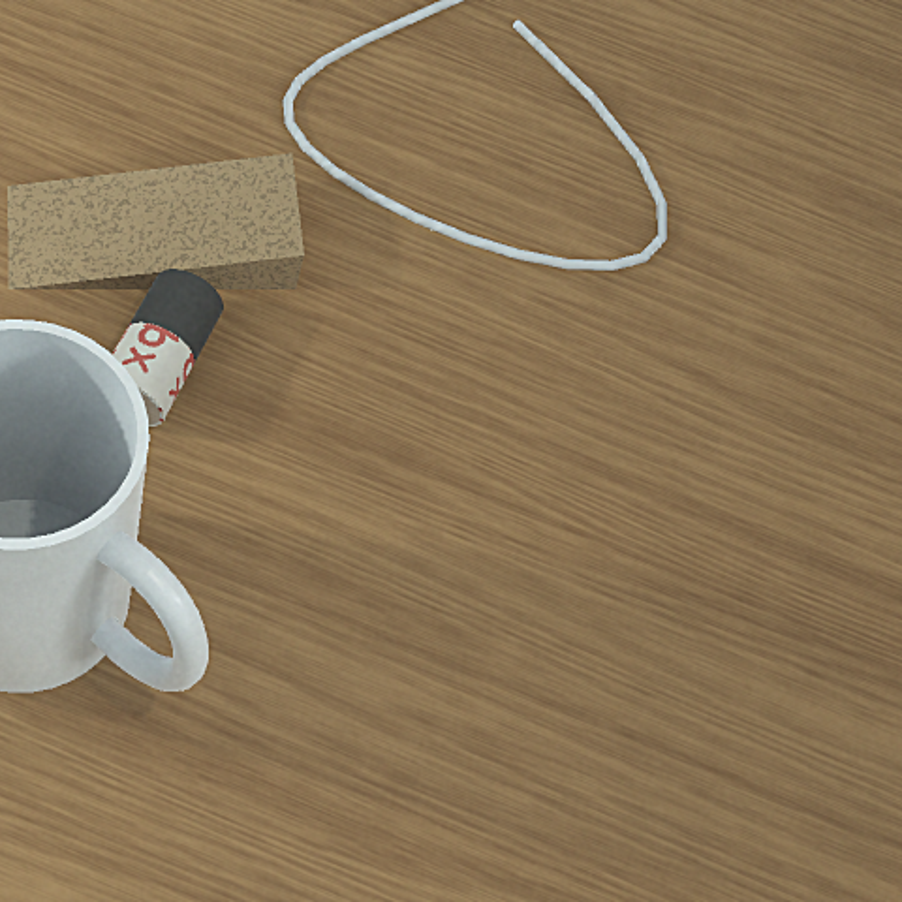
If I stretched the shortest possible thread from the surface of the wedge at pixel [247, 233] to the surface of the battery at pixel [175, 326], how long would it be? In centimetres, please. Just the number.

0.5

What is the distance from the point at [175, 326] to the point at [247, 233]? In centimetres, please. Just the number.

5.3

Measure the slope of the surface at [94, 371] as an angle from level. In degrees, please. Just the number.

90

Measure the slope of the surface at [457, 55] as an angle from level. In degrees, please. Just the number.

0

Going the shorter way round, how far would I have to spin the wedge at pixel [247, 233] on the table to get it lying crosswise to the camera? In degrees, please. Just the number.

8

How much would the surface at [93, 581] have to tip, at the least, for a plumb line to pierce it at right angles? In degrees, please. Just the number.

90

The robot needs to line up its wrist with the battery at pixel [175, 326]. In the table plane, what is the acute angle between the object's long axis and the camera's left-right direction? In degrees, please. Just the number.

70

